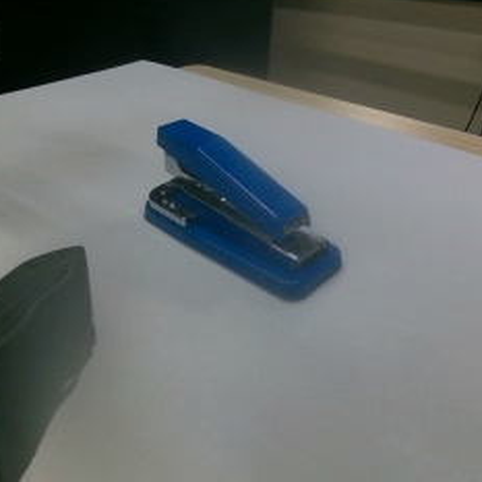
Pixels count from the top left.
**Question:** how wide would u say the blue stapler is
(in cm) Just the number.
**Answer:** 5.7

